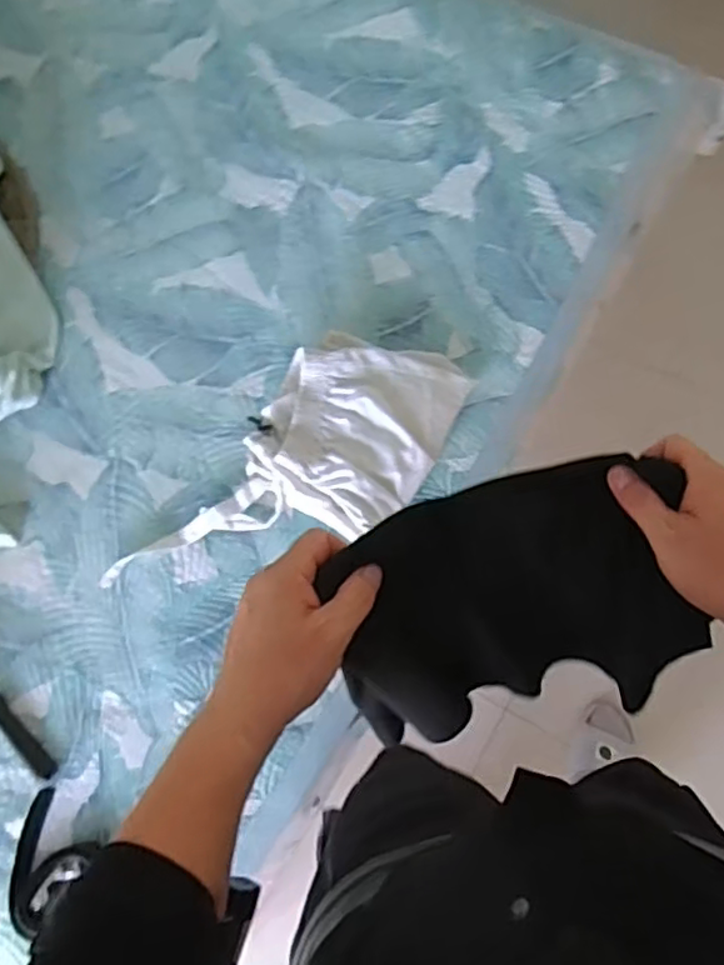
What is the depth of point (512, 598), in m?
0.500
